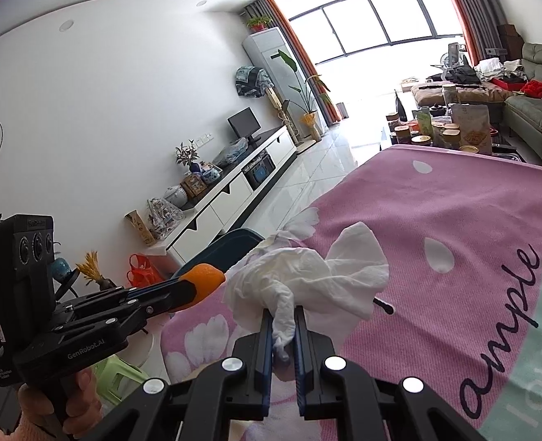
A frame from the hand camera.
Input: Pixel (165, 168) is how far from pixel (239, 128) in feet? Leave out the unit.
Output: 3.1
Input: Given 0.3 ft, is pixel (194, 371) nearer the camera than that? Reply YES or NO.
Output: NO
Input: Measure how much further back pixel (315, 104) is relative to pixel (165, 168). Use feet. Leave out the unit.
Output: 3.8
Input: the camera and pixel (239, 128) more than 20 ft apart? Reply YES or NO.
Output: NO
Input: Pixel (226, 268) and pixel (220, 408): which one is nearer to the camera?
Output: pixel (220, 408)
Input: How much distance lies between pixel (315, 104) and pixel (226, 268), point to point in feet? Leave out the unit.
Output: 10.1
